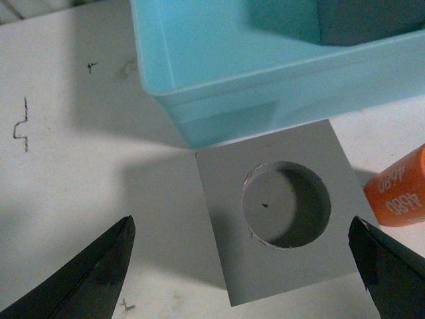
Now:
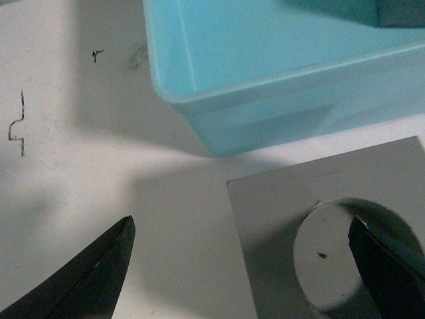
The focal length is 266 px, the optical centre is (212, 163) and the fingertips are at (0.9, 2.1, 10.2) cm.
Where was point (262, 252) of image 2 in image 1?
[220, 202]
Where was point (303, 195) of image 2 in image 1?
[248, 160]
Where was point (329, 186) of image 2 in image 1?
[266, 153]
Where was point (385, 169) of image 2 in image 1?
[305, 141]
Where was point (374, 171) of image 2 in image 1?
[297, 142]
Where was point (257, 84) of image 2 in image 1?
[221, 81]
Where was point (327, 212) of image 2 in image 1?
[269, 175]
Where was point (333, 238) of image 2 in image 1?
[273, 193]
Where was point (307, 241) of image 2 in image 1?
[253, 195]
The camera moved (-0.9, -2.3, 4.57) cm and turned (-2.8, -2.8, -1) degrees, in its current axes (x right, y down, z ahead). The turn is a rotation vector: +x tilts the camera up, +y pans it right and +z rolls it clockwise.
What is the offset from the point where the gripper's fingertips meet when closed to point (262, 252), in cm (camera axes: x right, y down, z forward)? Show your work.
Same point in image 1: (220, 202)
Lens distortion: small
Corrected for the turn = (220, 202) rotated by (2.8, 2.8, 1) degrees = (232, 189)
Parallax in y = 189 − 252 = -63 px
Pixels from centre = 189 − 163 = 26 px
Depth = (focal length × move down − pixels from centre × move ahead) / parallax = (266 × (-2.3) − 26 × 4.57) / (-63) = (-611.8 − 118.82) / (-63) = -730.62 / (-63) = 11.6 cm
Right of the camera = (x − centre x) × depth / focal length = (262 − 212) × 11.6 / 266 = 2.2 cm
Down from the camera = (y − centre y) × depth / focal length = (252 − 163) × 11.6 / 266 = 3.9 cm
Offset = (right, down, depth) − fingertips = (2.2, 3.9, 11.6) − (0.9, 2.1, 10.2) = (1.3, 1.8, 1.4) cm
Between the fingers? no
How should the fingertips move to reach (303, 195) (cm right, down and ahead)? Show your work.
Same point in image 1: (248, 160)
Lens distortion: small
Corrected for the turn = (248, 160) rotated by (2.8, 2.8, 1) degrees = (262, 148)
Parallax in y = 148 − 195 = -47 px
Pixels from centre = 148 − 163 = -15 px
Depth = (focal length × move down − pixels from centre × move ahead) / parallax = (266 × (-2.3) − (-15) × 4.57) / (-47) = (-611.8 − (-68.55)) / (-47) = -543.25 / (-47) = 11.6 cm
Right of the camera = (x − centre x) × depth / focal length = (303 − 212) × 11.6 / 266 = 4.0 cm
Down from the camera = (y − centre y) × depth / focal length = (195 − 163) × 11.6 / 266 = 1.4 cm
Offset = (right, down, depth) − fingertips = (4.0, 1.4, 11.6) − (0.9, 2.1, 10.2) = (3.1, -0.7, 1.4) cm
Between the fingers? no
